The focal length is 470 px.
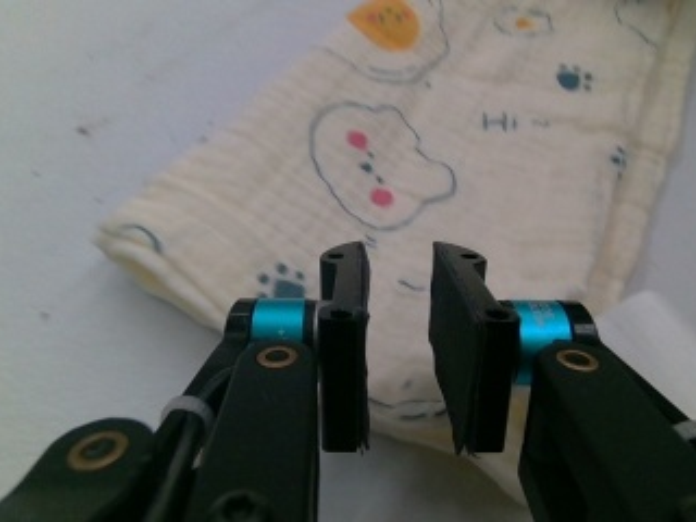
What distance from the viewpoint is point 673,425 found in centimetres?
6.2

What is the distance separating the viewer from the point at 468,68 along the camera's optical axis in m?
0.217

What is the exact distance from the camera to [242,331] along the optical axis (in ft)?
0.274

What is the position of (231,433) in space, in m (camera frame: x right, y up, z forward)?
(-0.014, -0.021, 0.057)

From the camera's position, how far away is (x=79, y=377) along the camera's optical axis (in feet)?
0.432

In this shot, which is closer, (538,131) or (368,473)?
(368,473)

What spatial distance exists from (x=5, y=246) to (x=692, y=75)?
0.973 feet

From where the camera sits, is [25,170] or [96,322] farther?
[25,170]

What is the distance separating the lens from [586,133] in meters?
0.192

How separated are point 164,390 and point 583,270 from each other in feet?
0.442

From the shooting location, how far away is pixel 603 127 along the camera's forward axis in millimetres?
193

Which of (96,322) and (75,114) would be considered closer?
(96,322)

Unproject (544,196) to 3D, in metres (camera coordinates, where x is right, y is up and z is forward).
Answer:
(0.073, 0.024, 0.175)

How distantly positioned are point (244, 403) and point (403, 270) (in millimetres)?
100

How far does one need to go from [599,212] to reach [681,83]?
101 millimetres

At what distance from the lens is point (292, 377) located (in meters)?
0.067

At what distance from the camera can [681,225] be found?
0.165m
